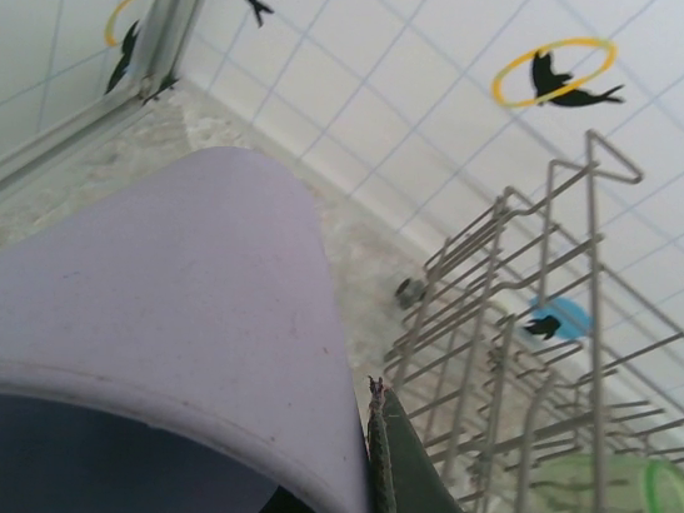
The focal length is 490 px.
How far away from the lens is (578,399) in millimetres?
564

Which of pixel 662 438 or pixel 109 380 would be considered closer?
pixel 109 380

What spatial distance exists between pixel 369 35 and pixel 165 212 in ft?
1.42

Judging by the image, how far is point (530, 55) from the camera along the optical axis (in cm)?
44.1

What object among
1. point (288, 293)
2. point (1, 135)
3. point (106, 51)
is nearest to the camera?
point (288, 293)

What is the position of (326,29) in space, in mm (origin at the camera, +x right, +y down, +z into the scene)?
(-15, -225, 482)

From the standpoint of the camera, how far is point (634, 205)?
19.72 inches

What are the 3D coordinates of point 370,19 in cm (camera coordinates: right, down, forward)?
(2.8, -22.7, 46.4)

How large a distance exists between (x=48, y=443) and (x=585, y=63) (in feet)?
1.58

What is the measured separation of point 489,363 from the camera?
491 millimetres

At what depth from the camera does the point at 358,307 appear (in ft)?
1.61

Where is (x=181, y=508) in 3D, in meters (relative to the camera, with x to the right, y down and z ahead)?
(-0.037, 0.059, 0.115)

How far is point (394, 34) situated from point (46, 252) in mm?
455

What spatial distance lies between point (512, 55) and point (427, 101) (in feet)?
0.30

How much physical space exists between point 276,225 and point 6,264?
0.189 feet

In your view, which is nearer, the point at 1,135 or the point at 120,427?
the point at 120,427

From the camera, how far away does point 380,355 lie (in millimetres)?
469

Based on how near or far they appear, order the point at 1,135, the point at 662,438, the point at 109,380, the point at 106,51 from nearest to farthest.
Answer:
the point at 109,380, the point at 1,135, the point at 106,51, the point at 662,438

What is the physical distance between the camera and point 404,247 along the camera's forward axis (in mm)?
591

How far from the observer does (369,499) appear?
0.07 meters

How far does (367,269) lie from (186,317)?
457 millimetres

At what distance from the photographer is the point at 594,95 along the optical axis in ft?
1.46

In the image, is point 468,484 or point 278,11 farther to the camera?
point 278,11
